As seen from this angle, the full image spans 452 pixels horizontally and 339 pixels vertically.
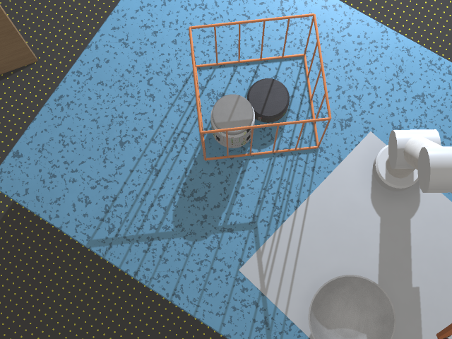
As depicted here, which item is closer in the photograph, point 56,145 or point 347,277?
point 347,277

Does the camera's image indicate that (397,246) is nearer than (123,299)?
Yes

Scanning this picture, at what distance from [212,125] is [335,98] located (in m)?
0.272

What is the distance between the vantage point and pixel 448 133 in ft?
4.581

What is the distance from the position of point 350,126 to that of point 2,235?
3.637 feet

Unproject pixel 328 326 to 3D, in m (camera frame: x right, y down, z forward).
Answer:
(0.192, 0.294, 1.302)

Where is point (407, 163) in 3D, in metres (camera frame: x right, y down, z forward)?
(0.317, -0.010, 1.212)

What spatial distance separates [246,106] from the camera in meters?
1.314

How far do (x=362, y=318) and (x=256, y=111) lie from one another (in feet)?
1.464

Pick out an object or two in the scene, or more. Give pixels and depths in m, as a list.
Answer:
- bowl (352, 310): 1.310 m

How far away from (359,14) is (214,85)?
342 millimetres

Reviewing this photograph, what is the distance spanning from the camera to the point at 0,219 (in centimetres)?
201.0

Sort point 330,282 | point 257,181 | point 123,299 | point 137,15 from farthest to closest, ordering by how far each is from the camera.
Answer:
1. point 123,299
2. point 137,15
3. point 257,181
4. point 330,282

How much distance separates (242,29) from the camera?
145.7 cm

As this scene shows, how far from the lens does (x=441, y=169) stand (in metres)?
1.004

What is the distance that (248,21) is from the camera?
1259 millimetres

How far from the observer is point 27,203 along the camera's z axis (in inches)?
54.02

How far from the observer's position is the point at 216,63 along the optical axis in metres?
1.428
